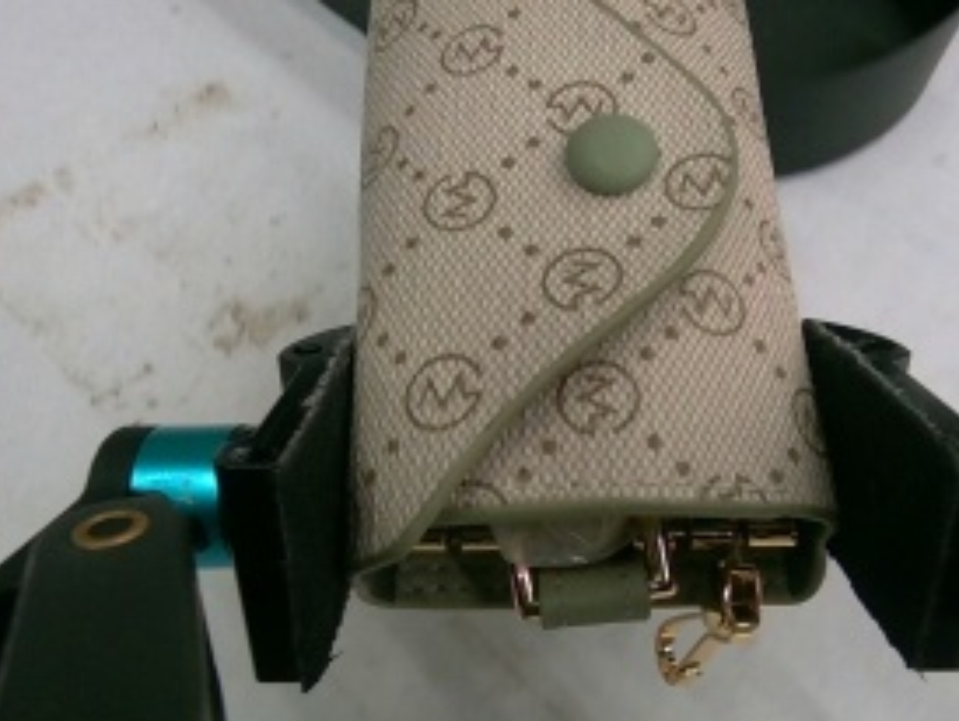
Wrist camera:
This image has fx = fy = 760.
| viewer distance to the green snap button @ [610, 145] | 9 centimeters |
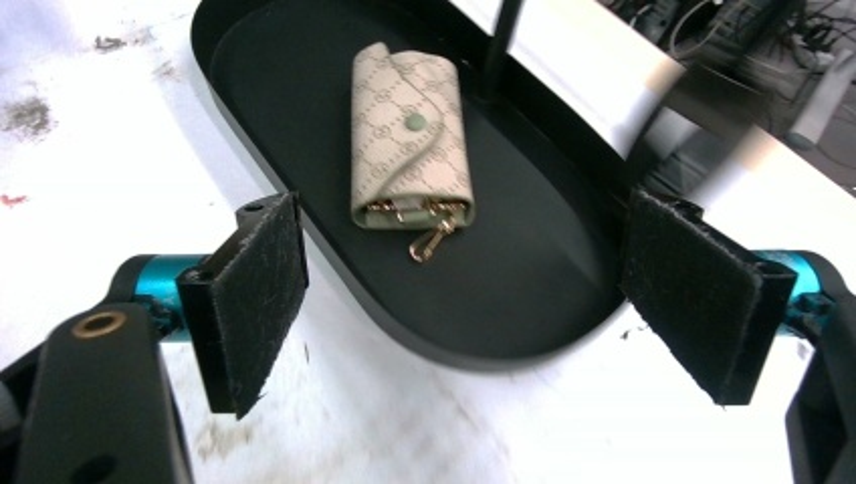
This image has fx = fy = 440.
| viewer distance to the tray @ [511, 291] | 21 centimeters |
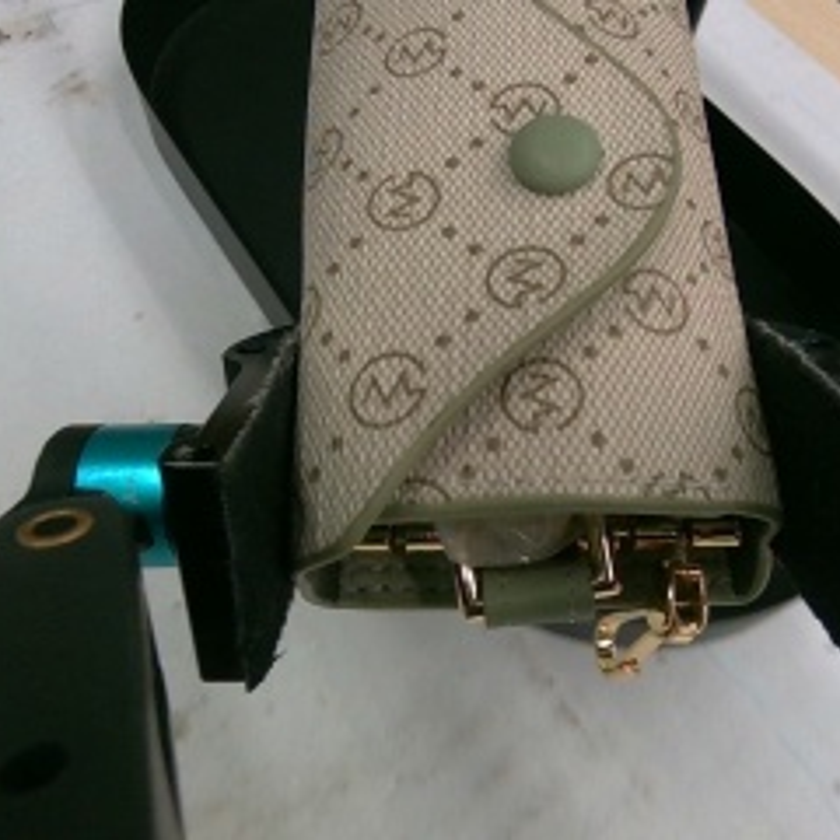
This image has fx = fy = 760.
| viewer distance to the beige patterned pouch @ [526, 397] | 9 centimeters |
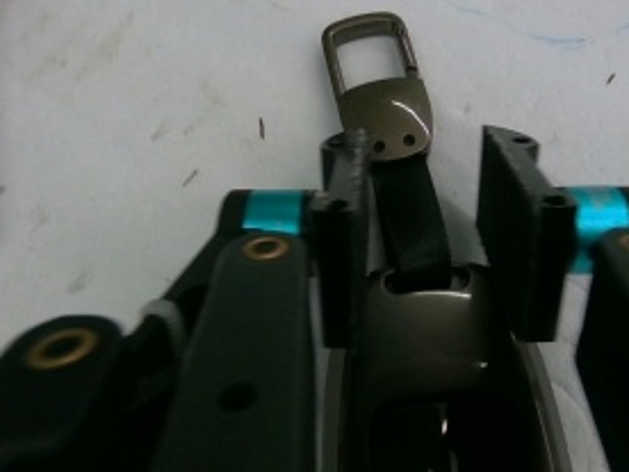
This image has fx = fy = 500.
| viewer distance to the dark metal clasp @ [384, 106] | 11 centimeters |
